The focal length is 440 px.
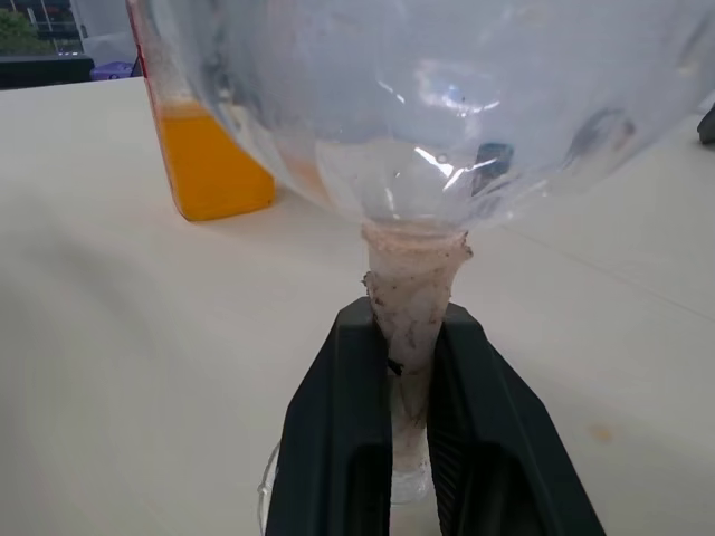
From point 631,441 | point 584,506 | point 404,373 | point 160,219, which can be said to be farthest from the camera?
point 160,219

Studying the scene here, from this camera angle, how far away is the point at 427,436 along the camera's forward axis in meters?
0.080

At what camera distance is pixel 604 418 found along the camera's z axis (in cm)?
14.2

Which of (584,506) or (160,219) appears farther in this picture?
(160,219)

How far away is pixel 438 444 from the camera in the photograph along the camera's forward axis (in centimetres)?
7.3

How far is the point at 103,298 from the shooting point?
0.634 feet

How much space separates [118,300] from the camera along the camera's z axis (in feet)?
0.629

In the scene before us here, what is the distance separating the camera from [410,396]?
7.8 centimetres

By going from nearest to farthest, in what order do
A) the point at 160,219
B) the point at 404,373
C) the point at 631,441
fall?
the point at 404,373
the point at 631,441
the point at 160,219

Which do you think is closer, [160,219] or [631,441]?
[631,441]

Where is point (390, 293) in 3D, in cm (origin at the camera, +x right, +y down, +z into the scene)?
(0.6, 0.4, 7.1)

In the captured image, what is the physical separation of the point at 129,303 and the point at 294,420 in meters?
0.157

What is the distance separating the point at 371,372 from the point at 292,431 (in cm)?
1.4

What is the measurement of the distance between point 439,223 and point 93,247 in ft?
0.743

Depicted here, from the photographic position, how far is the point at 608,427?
139 mm

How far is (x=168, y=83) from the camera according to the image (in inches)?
8.26

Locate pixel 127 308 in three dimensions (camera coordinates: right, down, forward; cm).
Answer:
(-9.8, 1.6, 18.7)

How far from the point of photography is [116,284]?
0.666ft

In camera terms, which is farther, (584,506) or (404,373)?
(404,373)

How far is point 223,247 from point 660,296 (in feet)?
0.712

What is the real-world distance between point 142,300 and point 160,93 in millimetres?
102

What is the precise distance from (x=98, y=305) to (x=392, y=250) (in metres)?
0.169

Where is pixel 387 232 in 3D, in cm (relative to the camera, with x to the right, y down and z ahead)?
(0.5, -0.6, 6.7)
